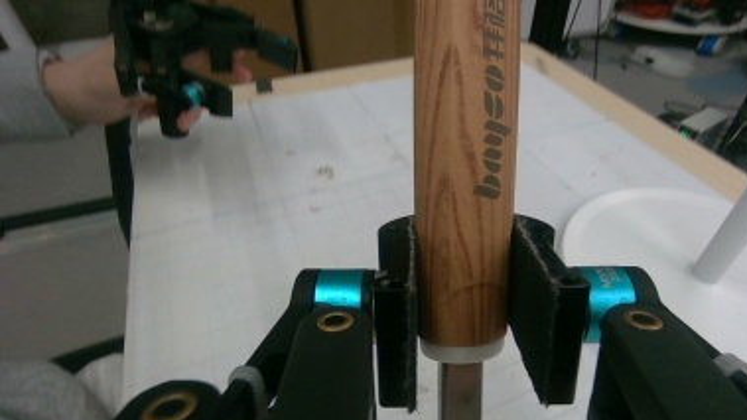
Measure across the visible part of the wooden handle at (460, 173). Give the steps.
Physical span: about 2.1 cm
Opposite edges: (416, 173), (513, 173)
Span in pixels = 513 - 416 = 97 px
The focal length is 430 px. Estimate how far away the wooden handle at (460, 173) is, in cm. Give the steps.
Depth = focal length * physical span / span in pixels = 430 * 2.1 / 97 = 9.3 cm
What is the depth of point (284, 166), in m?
0.422
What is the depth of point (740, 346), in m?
0.267
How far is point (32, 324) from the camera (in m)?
1.078
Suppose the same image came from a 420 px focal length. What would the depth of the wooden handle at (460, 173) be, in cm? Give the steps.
Depth = focal length * physical span / span in pixels = 420 * 2.1 / 97 = 9.1 cm
